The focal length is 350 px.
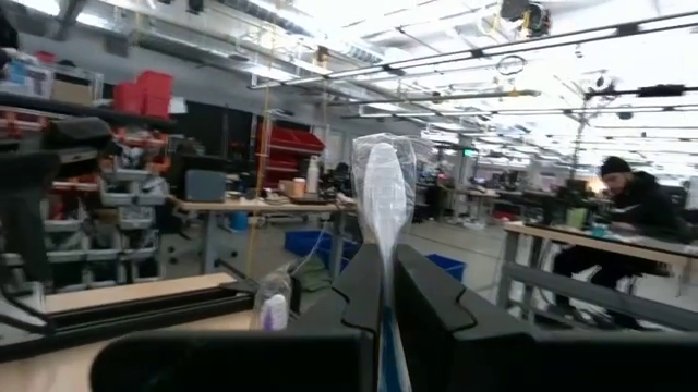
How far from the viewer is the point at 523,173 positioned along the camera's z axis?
5.10 meters

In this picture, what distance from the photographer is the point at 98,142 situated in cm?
25.6

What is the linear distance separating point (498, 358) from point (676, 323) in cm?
260.6

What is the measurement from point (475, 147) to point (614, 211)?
2.99 metres

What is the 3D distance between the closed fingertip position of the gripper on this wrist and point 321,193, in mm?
2975

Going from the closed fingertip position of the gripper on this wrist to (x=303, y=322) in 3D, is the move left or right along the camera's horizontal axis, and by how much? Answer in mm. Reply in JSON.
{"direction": "left", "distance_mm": 19}

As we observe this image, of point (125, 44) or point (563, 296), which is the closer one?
point (563, 296)

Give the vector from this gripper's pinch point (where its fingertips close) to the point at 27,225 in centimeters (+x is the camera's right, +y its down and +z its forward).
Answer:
(-20.4, -0.1, 9.9)

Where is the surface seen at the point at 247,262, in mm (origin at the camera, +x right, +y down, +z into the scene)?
(-977, 609, 3317)

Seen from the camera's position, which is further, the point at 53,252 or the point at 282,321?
the point at 53,252

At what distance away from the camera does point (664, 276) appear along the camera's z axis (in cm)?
241.1

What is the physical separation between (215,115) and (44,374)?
181.46 inches

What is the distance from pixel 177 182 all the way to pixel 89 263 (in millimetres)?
597

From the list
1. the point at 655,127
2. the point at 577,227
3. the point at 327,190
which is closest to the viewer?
the point at 577,227

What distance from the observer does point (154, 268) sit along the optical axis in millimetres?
2002

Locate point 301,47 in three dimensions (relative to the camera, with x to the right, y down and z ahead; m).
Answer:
(-0.667, -2.040, 4.784)

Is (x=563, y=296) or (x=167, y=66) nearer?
(x=563, y=296)

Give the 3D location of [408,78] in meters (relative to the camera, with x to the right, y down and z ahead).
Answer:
(0.896, -1.834, 5.414)

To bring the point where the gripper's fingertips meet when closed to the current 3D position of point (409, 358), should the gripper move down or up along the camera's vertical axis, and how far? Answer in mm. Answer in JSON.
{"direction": "down", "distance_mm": 19}

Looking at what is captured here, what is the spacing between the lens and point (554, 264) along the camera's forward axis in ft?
8.44

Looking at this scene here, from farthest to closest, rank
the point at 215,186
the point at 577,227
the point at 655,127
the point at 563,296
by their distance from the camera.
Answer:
the point at 655,127
the point at 563,296
the point at 577,227
the point at 215,186

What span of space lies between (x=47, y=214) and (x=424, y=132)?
189.68 inches

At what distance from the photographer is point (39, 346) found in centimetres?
40.5

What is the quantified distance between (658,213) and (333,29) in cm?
378.7

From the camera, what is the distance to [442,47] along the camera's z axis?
4.57 metres

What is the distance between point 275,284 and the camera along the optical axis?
0.621 ft

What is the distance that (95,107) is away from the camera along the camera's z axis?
173.3cm
